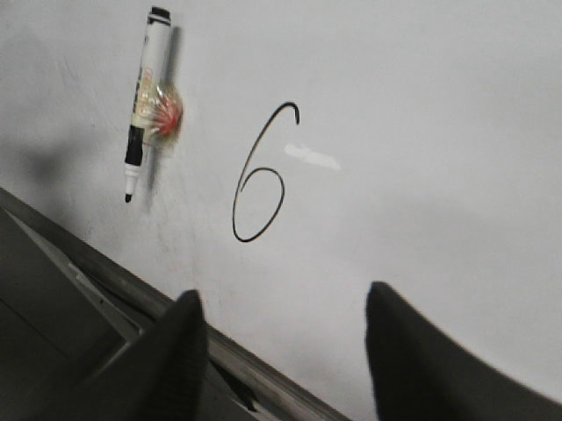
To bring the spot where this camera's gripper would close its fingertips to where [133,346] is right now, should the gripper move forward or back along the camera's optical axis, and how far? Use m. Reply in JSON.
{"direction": "back", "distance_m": 0.032}

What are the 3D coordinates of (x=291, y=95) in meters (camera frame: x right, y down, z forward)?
(0.004, -0.064, 0.259)

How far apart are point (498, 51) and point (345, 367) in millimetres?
179

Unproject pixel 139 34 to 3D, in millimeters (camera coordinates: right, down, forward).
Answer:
(-118, -135, 352)

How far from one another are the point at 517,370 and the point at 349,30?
0.606ft

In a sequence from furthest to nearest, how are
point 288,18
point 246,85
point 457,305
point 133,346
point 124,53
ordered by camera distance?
point 124,53 > point 246,85 > point 288,18 > point 457,305 > point 133,346

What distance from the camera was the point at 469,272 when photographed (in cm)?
20.0

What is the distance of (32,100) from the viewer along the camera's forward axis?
1.540ft

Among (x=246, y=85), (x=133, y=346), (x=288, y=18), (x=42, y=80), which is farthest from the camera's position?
(x=42, y=80)

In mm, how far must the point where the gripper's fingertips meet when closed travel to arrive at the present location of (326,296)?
137

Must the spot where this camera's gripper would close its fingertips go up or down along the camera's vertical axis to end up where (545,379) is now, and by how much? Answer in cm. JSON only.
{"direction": "down", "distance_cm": 4.4}

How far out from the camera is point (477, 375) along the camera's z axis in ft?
0.237

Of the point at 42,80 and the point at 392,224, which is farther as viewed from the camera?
the point at 42,80

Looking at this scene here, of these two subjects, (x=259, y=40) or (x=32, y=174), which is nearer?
(x=259, y=40)

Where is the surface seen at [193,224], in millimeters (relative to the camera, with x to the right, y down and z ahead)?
(-68, 18, 319)

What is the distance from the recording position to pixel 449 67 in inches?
7.95

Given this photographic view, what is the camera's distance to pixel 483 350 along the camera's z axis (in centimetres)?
19.8

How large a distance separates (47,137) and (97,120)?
0.096 m

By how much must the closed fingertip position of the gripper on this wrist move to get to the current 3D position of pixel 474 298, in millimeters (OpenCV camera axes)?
(87, 13, 82)

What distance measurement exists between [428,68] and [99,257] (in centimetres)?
32.9

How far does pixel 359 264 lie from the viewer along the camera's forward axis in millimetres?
235

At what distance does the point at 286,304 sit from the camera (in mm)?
268

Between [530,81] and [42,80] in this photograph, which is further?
[42,80]

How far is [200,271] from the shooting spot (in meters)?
0.317

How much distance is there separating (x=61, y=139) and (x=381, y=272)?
0.361m

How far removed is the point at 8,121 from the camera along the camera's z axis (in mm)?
508

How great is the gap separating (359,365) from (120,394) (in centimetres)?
19.3
